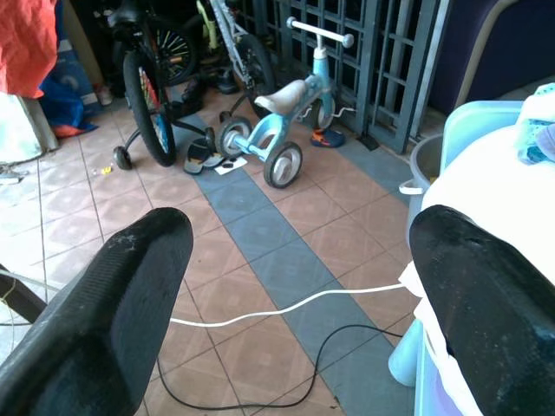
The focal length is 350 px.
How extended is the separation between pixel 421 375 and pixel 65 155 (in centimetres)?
162.3

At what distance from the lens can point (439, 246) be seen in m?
0.085

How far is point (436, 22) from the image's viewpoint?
1146mm

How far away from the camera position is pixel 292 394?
0.808 meters

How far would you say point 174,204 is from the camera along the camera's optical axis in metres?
1.290

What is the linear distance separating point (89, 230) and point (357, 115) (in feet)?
3.586

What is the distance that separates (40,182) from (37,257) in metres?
0.427

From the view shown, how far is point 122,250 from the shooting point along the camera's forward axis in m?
0.069

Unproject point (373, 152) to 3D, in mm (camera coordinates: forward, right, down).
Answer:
(1392, 366, -210)

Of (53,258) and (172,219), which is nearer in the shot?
(172,219)

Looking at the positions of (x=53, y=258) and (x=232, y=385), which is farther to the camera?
(x=53, y=258)

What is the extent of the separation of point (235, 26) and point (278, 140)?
26.06 inches

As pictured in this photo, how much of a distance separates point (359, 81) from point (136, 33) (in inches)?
34.06

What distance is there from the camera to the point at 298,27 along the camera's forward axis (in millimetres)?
1332

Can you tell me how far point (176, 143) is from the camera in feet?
5.078

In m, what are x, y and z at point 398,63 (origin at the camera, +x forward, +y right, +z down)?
(1.247, 0.418, -0.504)

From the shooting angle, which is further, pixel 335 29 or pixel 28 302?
pixel 335 29

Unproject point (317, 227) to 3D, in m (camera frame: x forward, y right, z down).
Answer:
(1.144, 0.121, 0.069)

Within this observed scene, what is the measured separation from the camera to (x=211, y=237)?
3.794 feet

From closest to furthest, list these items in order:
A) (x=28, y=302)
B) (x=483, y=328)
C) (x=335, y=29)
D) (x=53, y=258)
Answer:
(x=483, y=328)
(x=28, y=302)
(x=53, y=258)
(x=335, y=29)

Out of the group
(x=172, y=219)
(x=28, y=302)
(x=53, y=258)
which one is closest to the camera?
(x=172, y=219)

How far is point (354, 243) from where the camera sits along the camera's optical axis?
109.3cm

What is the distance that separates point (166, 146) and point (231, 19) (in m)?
0.648
